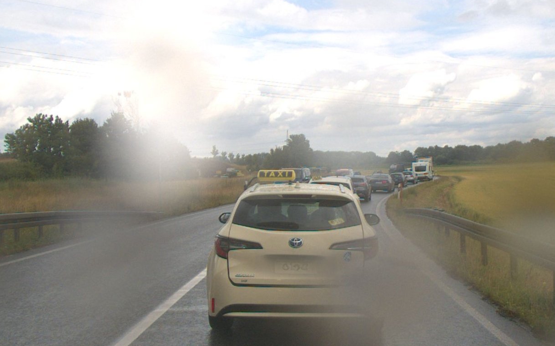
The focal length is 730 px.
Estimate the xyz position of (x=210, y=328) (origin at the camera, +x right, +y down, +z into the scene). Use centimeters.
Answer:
(-60, 133, 661)

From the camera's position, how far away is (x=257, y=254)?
21.1 feet

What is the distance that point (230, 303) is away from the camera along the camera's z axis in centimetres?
640

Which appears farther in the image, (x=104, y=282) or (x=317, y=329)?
(x=104, y=282)

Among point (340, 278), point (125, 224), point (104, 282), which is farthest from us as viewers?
point (125, 224)

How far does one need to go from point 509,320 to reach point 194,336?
3542 millimetres

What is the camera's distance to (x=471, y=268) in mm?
11431

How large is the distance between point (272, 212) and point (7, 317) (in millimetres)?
3283

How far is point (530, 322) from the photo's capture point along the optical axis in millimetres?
7723

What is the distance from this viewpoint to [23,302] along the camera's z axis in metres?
8.94

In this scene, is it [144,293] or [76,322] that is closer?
[76,322]

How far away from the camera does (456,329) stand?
7435 mm

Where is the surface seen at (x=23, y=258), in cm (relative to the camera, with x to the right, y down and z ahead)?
(-470, 152, 1386)

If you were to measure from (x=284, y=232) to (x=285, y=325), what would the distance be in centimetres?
77

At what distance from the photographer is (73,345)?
686 centimetres

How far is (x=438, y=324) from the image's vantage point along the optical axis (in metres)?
7.69

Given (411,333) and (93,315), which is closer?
(411,333)

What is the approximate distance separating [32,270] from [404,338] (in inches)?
312

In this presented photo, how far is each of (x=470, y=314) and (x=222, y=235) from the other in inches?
127

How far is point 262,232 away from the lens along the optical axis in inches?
255

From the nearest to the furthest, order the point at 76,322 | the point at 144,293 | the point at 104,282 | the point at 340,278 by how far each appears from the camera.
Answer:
the point at 340,278
the point at 76,322
the point at 144,293
the point at 104,282

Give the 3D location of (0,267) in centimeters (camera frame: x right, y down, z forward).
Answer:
(-461, 150, 1249)

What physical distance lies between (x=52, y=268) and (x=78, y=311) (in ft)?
14.3
